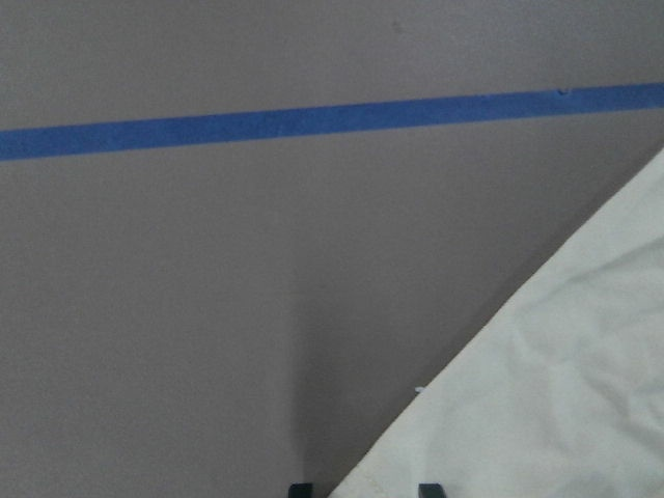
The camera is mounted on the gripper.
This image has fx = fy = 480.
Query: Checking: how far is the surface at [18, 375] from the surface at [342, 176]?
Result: Roughly 123mm.
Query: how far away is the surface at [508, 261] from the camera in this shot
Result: Roughly 175mm.
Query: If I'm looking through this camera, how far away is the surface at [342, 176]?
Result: Roughly 170mm.
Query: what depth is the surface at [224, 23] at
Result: Roughly 169mm.
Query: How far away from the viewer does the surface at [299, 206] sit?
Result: Roughly 167mm.
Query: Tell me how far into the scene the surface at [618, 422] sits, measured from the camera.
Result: Roughly 165mm.
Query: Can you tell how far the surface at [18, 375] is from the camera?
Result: Roughly 152mm.
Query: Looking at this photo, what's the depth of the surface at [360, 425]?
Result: Roughly 164mm.
